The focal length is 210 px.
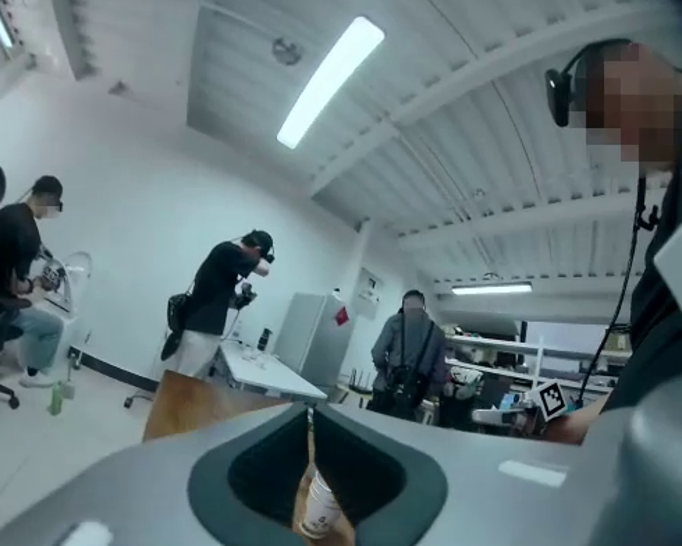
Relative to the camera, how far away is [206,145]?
1.855m

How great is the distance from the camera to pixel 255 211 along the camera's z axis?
2.139m

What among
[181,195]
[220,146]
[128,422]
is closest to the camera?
[128,422]

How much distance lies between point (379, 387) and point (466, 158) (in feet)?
6.722

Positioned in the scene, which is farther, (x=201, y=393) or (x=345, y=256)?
(x=345, y=256)

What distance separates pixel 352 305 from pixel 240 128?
8.070 feet

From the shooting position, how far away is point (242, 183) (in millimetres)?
2080

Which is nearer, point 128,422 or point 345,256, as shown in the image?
point 128,422

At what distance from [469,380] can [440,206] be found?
6.094 feet

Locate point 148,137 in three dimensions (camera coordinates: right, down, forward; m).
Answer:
(-1.917, -1.505, 1.455)

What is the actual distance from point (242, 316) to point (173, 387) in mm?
1489

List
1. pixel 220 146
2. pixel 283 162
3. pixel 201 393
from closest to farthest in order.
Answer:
pixel 201 393
pixel 220 146
pixel 283 162

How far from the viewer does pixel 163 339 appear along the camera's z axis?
142.9 centimetres

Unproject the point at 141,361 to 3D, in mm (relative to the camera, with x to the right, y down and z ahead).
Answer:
(-1768, 764, 1263)

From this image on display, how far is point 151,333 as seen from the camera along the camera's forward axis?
4.469 feet

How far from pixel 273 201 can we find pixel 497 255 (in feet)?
10.077

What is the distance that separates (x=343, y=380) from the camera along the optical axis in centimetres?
233.8

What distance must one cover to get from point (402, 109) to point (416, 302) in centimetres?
146.4

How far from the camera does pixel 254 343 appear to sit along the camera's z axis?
77.36 inches

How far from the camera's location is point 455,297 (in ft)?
13.210

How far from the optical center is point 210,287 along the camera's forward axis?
1146 mm

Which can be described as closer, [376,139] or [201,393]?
[201,393]

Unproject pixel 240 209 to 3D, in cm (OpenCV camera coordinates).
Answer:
(-104.7, -69.5, 203.4)
